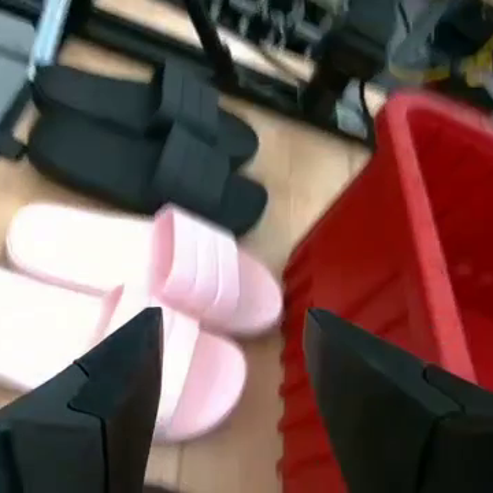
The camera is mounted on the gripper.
fingertip-to-pink slides at (119, 296) lateral offset = left 6.8 cm
jaw tips to the pink slides at (119, 296) forward along the gripper's axis = 22.7 cm
